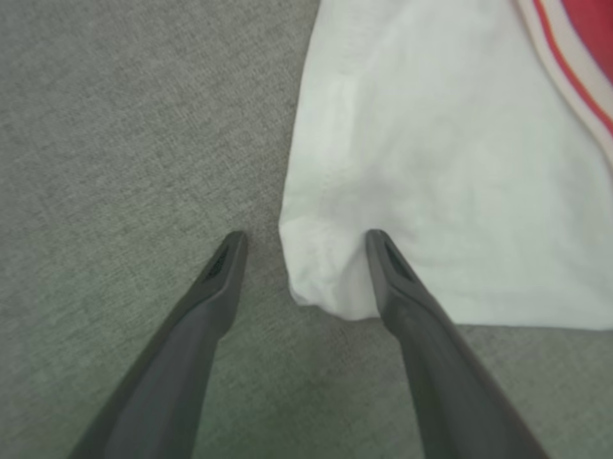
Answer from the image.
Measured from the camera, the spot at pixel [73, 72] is 3.8 inches away.
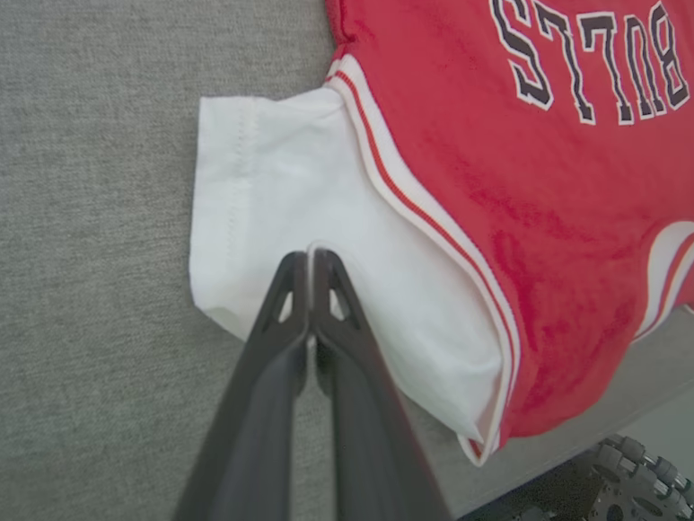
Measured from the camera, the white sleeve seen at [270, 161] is 5.5 inches away.
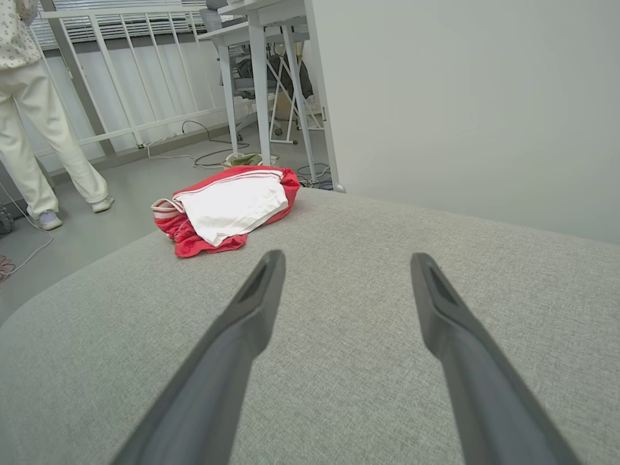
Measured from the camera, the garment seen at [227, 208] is 17.6 inches away.
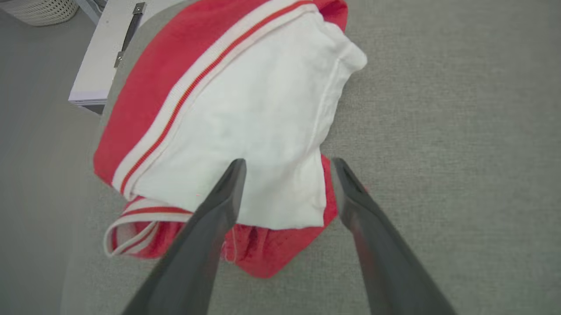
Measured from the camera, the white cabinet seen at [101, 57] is 19.6 inches away.
